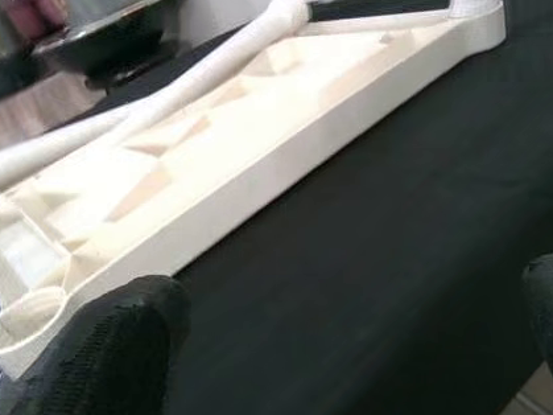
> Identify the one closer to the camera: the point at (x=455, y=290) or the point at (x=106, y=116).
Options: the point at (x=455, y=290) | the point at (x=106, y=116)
the point at (x=455, y=290)
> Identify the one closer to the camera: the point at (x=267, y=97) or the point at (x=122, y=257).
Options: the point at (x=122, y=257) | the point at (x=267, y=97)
the point at (x=122, y=257)
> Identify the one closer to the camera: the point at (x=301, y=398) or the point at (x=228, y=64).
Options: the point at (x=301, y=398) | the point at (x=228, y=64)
the point at (x=301, y=398)
